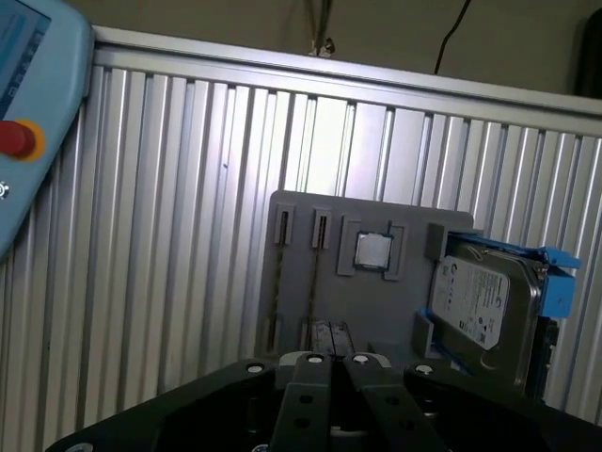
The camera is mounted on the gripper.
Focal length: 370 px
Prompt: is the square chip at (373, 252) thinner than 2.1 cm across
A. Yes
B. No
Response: B.

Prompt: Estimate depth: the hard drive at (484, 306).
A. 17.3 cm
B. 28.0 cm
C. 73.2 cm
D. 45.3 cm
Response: B.

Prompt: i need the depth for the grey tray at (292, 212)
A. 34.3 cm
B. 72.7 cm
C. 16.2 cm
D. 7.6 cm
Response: A.

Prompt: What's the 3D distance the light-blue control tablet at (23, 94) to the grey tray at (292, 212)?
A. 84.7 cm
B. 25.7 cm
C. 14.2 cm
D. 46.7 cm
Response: B.

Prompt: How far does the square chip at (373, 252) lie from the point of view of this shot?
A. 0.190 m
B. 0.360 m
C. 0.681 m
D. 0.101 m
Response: B.

